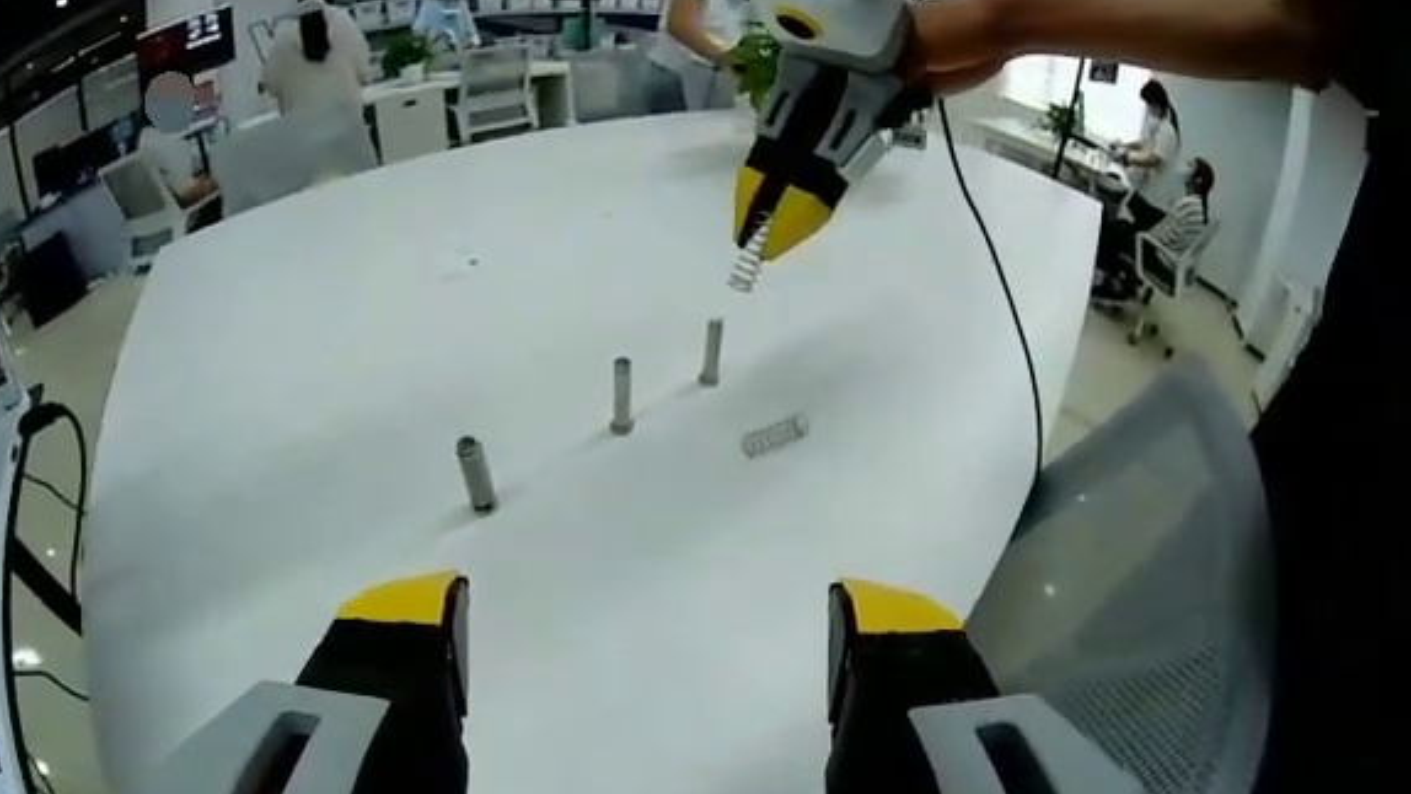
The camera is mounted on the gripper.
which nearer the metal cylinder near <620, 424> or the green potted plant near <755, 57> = metal cylinder
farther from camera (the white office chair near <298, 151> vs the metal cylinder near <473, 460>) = white office chair
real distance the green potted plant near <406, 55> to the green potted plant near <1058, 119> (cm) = 480
